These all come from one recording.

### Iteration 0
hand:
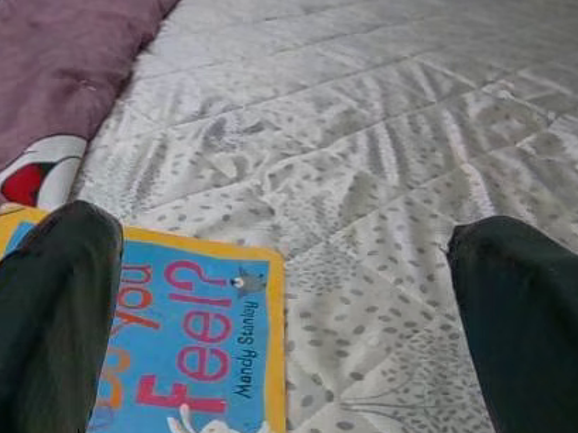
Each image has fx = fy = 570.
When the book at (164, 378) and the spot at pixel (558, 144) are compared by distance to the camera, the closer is the book at (164, 378).
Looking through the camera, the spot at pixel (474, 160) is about 22.2 inches away.
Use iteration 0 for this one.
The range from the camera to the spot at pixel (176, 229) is 16.1 inches.
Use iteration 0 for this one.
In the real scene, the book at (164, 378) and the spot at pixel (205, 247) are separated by 4.2 inches, point to point.

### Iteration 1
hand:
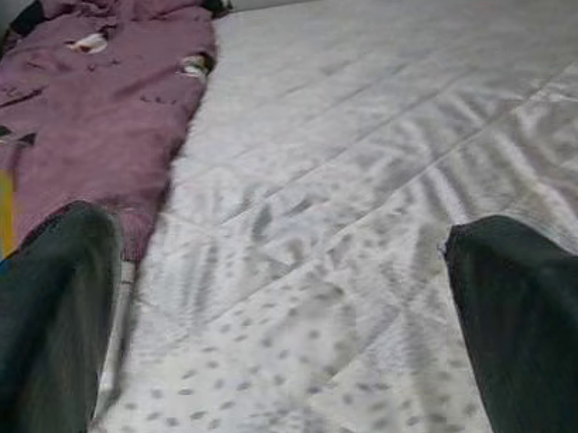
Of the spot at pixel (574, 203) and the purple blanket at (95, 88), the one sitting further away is the purple blanket at (95, 88).
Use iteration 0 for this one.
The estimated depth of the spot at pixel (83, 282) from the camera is 3.0 inches.

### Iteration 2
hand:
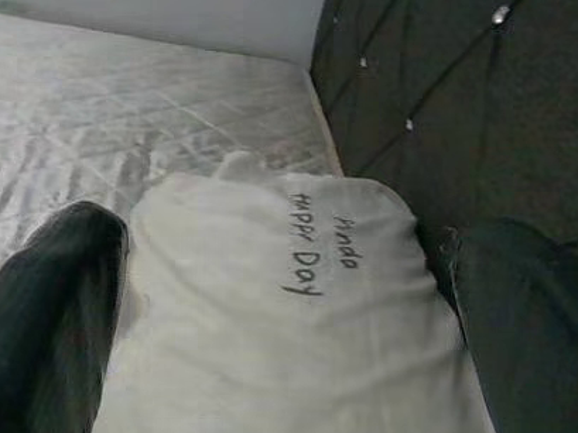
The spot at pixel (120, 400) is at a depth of 15.7 inches.
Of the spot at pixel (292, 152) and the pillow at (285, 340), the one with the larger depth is the spot at pixel (292, 152).
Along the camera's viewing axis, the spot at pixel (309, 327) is 16.8 inches out.
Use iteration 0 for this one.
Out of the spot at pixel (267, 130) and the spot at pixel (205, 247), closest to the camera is the spot at pixel (205, 247).
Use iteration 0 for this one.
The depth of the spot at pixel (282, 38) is 29.7 inches.

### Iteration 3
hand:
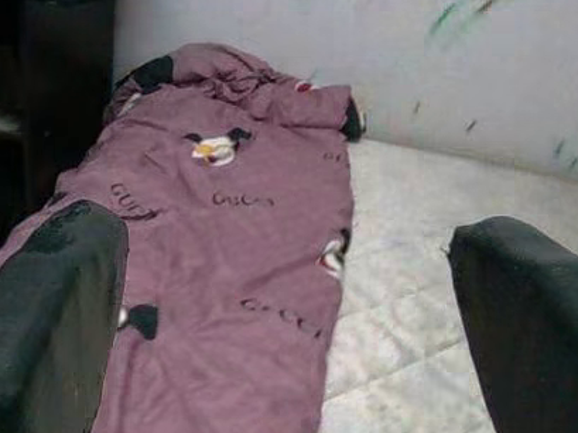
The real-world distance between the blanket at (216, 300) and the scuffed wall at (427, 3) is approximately 31.5 inches.
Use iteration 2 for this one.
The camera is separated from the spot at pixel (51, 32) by 49.3 inches.
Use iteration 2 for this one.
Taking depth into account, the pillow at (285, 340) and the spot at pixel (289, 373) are 1.1 inches apart.
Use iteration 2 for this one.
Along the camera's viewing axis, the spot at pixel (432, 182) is 25.9 inches out.
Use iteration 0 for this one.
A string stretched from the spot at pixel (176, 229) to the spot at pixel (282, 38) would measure 16.8 inches.
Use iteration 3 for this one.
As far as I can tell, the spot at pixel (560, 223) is 41.9 inches from the camera.
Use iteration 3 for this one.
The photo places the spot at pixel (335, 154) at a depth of 41.4 inches.
